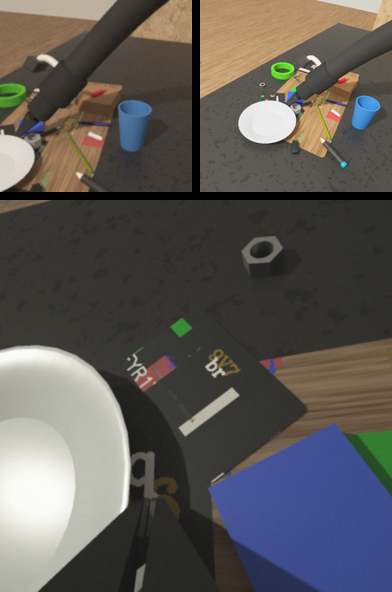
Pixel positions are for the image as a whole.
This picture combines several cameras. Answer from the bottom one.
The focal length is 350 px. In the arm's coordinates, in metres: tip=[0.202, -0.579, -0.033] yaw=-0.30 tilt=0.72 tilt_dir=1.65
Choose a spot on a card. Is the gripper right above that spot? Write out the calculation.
Card: at (212, 393)
Spot straight below the gripper: (158, 509)
Gap right in the picture ≈ 0.027 m
Gap up in the picture ≈ 0.052 m
Picture right, in the arm's axes = (cos(yaw), sin(yaw)) = (cos(-0.30), sin(-0.30)) = (0.955, -0.296)
Picture up, in the arm's axes = (-sin(yaw), cos(yaw)) = (0.296, 0.955)
Move = gap right × picture right + gap up × picture up = 0.027 × (0.955, -0.296) + 0.052 × (0.296, 0.955) = (0.041, 0.042) m
Target = tip + move = (0.202, -0.579) + (0.041, 0.042) = (0.243, -0.537) m
Length of the move = √(0.041² + 0.042²) = 0.059 m
Lined up (within 0.02 m)? 0.059 ≥ 0.02, so no
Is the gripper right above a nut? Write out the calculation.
Nut: at (261, 251)
Spot straight below the gripper: (158, 509)
Gap right in the picture ≈ 0.060 m
Gap up in the picture ≈ 0.137 m
Picture right, in the arm's axes = (cos(yaw), sin(yaw)) = (cos(-0.30), sin(-0.30)) = (0.955, -0.296)
Picture up, in the arm's axes = (-sin(yaw), cos(yaw)) = (0.296, 0.955)
Move = gap right × picture right + gap up × picture up = 0.060 × (0.955, -0.296) + 0.137 × (0.296, 0.955) = (0.098, 0.113) m
Target = tip + move = (0.202, -0.579) + (0.098, 0.113) = (0.300, -0.466) m
Length of the move = √(0.098² + 0.113²) = 0.150 m
Lined up (within 0.02 m)? 0.150 ≥ 0.02, so no
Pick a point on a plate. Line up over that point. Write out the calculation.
Plate: at (12, 471)
Spot straight below the gripper: (158, 509)
Gap right in the picture ≈ -0.080 m
Gap up in the picture ≈ 0.023 m
Picture right, in the arm's axes = (cos(yaw), sin(yaw)) = (cos(-0.30), sin(-0.30)) = (0.955, -0.296)
Picture up, in the arm's axes = (-sin(yaw), cos(yaw)) = (0.296, 0.955)
Move = gap right × picture right + gap up × picture up = -0.080 × (0.955, -0.296) + 0.023 × (0.296, 0.955) = (-0.070, 0.046) m
Target = tip + move = (0.202, -0.579) + (-0.070, 0.046) = (0.132, -0.533) m
Length of the move = √((-0.070)² + 0.046²) = 0.084 m
Lined up to begin with (within 0.02 m)? 0.084 ≥ 0.02, so no
